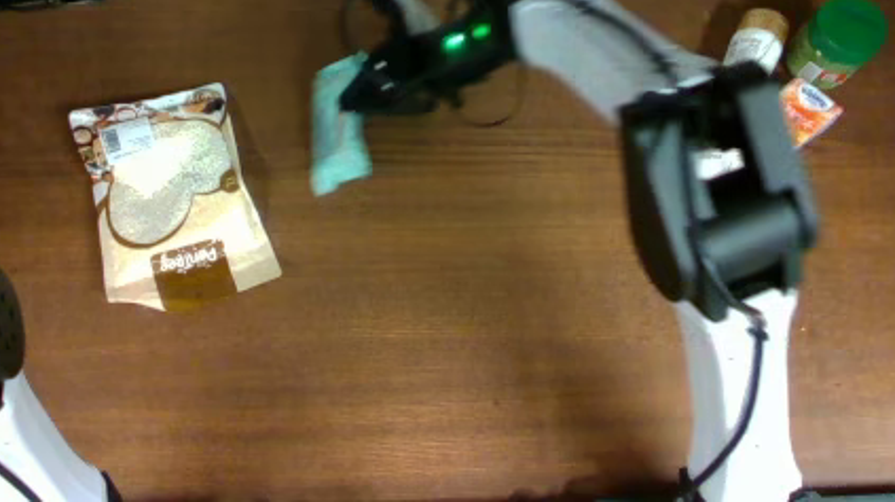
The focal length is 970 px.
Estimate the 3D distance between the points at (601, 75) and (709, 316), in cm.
16.3
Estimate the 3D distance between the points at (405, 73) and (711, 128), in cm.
29.4
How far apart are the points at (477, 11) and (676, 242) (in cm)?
27.2
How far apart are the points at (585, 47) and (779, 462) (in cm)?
31.1
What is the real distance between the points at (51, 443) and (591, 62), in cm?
43.0
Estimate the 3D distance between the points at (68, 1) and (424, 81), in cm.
29.7
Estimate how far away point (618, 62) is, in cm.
60.6
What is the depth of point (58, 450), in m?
0.637
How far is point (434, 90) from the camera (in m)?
0.840
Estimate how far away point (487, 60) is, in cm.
82.2
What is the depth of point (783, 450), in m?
0.651
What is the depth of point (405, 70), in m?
0.817
